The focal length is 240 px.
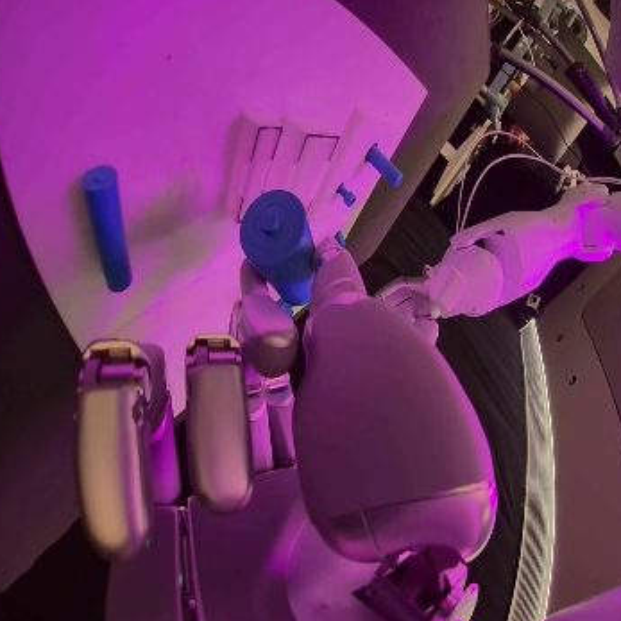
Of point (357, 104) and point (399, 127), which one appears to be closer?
point (357, 104)

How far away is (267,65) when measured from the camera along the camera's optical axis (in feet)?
0.327

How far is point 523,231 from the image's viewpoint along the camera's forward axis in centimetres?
28.7

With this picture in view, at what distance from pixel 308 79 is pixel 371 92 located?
84 mm

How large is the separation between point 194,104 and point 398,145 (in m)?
0.311

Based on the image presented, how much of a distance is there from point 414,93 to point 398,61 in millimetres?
82

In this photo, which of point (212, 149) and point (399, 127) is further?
point (399, 127)

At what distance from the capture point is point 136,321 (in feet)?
0.470

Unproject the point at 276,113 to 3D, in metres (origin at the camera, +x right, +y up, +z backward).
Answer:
(-0.020, 0.095, -0.127)

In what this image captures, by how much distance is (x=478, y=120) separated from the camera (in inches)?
43.46

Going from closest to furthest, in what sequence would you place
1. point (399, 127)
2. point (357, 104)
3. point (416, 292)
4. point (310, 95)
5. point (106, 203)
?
point (106, 203) < point (310, 95) < point (357, 104) < point (399, 127) < point (416, 292)

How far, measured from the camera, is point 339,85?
14.5 cm

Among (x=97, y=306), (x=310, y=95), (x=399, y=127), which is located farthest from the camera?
(x=399, y=127)

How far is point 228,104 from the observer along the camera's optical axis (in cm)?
10.1

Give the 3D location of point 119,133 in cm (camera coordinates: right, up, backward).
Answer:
(-7.5, 5.7, -6.9)

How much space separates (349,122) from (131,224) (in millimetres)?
178

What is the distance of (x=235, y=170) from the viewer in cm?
13.2

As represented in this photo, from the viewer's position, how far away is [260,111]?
0.389 ft

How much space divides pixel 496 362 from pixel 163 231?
224.5 cm

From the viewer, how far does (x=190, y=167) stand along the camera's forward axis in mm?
109

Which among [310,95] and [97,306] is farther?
[310,95]

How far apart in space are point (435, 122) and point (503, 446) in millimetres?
1729

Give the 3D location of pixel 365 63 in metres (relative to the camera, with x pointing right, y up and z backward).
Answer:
(0.042, 0.152, -0.147)
